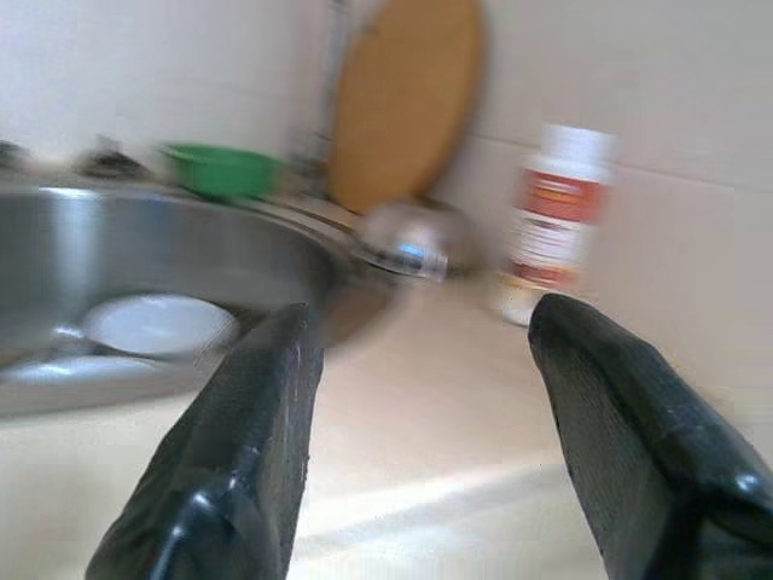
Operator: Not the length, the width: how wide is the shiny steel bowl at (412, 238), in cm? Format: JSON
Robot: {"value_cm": 11.2}
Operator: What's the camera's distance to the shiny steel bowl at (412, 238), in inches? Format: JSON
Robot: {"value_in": 16.8}
